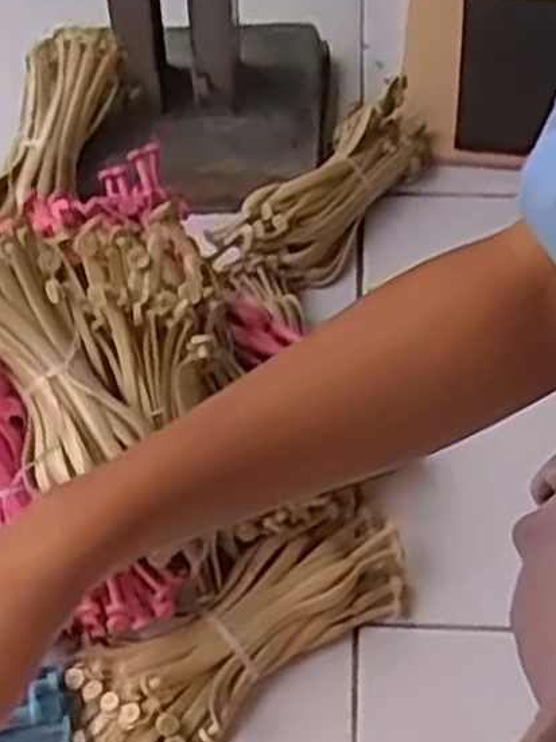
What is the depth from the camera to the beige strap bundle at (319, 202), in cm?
83.7
